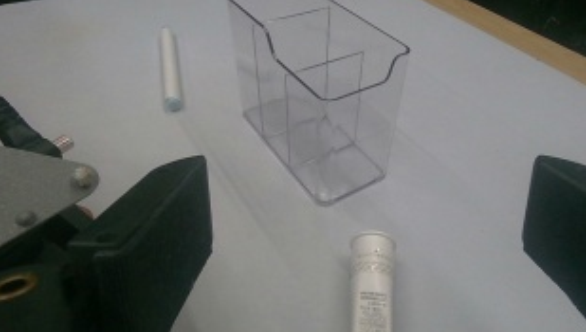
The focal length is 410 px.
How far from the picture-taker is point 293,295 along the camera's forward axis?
232mm

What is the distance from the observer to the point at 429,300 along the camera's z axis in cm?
22.8

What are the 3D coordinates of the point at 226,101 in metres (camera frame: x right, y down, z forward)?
(-0.058, -0.057, 0.369)

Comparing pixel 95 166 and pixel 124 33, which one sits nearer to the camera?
pixel 95 166

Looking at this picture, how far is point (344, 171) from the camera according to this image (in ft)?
0.878

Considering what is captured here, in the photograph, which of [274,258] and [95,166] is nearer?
[274,258]

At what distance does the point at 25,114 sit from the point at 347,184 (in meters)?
0.275

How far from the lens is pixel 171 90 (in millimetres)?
364

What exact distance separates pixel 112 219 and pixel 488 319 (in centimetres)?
21.5

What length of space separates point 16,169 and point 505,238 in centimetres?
25.7

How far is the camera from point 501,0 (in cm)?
159.5

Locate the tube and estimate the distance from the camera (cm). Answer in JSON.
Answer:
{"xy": [368, 304], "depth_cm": 20.3}

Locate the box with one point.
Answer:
(321,84)

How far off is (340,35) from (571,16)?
199.1cm

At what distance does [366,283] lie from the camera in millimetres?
211

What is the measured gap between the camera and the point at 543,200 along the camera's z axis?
83 mm

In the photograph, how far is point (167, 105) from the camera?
0.356 meters

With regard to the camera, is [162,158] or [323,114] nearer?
[323,114]

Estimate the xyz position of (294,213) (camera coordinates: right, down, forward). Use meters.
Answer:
(0.002, 0.031, 0.275)
